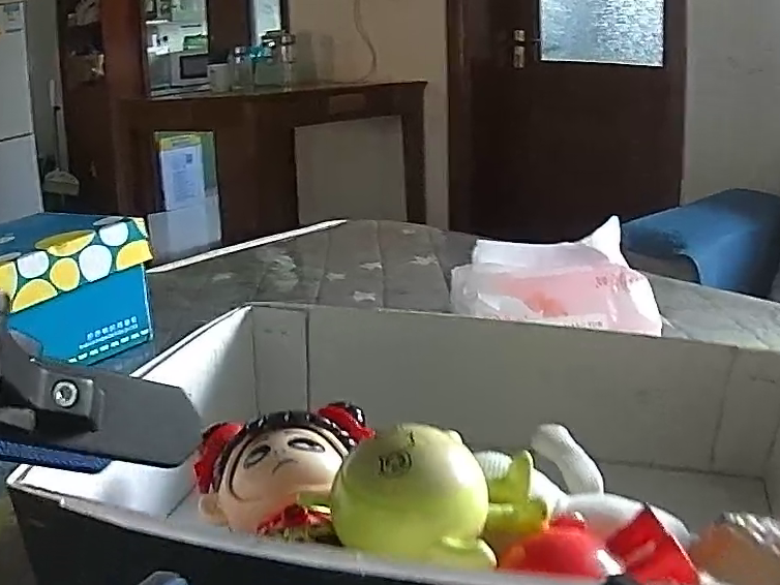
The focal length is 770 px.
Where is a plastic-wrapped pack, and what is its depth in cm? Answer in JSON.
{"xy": [559, 284], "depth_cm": 45.2}
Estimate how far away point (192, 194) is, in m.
3.78
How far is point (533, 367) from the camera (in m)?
0.36
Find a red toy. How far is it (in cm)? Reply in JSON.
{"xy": [562, 553], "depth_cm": 21.4}
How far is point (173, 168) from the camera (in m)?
3.74
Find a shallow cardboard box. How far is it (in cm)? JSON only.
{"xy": [527, 388], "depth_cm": 36.3}
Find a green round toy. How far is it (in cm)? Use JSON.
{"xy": [408, 494], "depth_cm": 22.0}
